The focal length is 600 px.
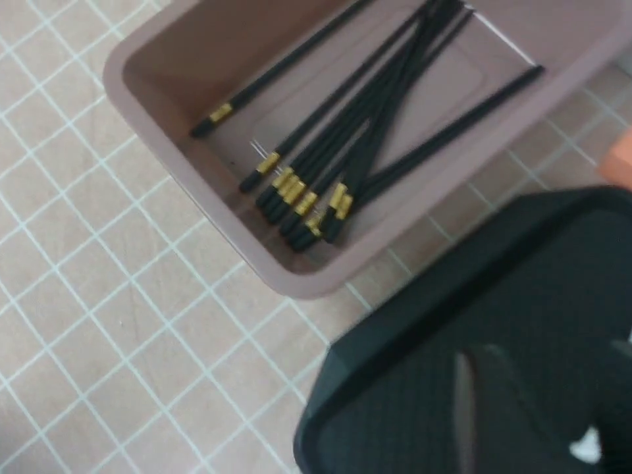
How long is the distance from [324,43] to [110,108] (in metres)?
0.18

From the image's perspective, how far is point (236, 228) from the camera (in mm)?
350

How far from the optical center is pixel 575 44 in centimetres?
41.5

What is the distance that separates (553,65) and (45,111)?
0.40 metres

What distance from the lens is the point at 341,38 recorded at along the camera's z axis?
46.8 centimetres

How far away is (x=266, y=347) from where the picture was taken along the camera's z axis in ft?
1.37

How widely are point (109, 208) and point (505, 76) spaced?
0.32m

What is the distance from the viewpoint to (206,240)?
0.44m

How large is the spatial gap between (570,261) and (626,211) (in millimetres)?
51

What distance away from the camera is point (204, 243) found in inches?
17.36

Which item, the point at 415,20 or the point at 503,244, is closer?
the point at 503,244

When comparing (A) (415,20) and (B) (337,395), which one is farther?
(A) (415,20)

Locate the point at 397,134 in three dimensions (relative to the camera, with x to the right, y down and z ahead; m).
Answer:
(0.061, -0.076, 0.446)

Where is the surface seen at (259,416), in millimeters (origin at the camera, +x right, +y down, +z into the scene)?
(-38, 123, 406)

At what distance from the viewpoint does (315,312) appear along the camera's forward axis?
0.42 m

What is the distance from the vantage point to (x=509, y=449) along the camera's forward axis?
7.8 centimetres

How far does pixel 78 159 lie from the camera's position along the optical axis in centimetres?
46.9

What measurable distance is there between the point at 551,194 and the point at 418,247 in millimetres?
95

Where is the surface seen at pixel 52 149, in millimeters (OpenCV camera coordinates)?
(-210, -70, 473)

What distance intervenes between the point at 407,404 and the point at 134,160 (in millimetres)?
273
